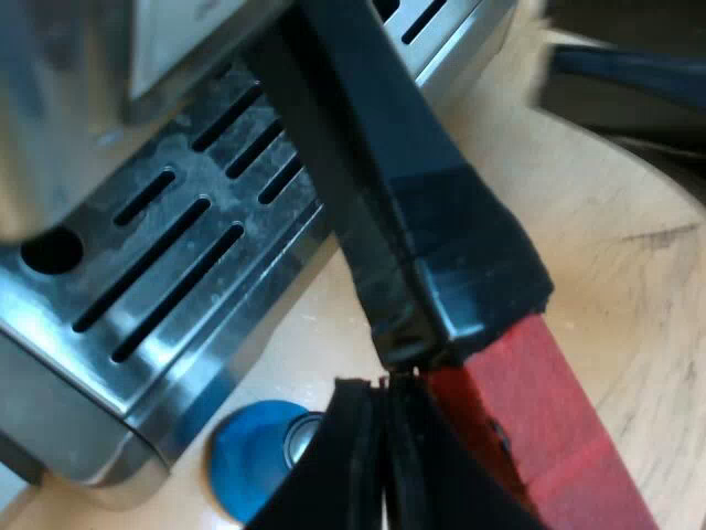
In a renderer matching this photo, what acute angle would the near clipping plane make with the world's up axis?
60 degrees.

